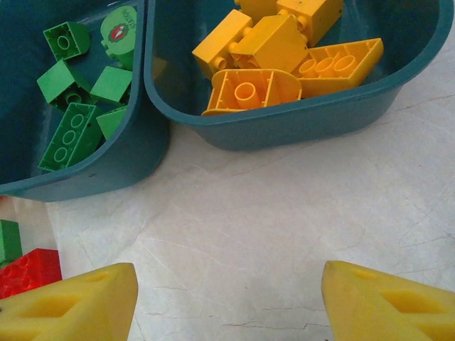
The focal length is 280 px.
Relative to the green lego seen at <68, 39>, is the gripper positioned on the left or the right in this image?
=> right
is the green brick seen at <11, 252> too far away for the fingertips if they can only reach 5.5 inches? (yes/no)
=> yes
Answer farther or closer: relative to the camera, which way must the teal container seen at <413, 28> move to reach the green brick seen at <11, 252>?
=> farther
